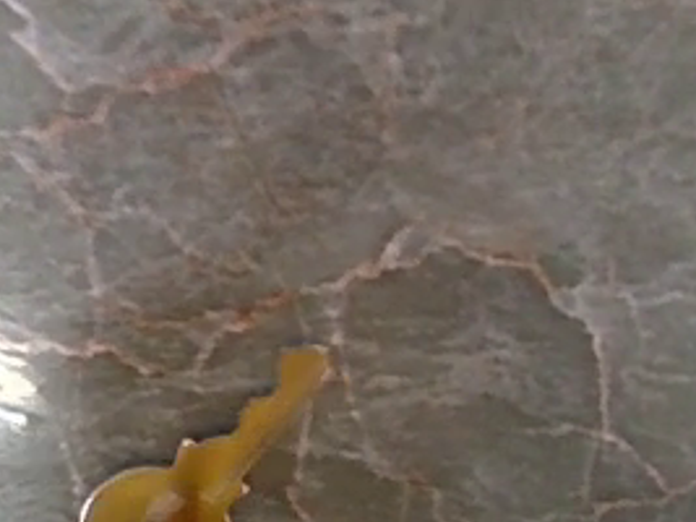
What's the distance between the spot at (363, 92) and the gold key at (256, 405)? Give it in cm.
2.9
How far from the camera would you say the gold key at (256, 405) is? Give it in cm.
9.1
The spot at (327, 118) is how far from the spot at (74, 317)? Give it in cm.
2.8
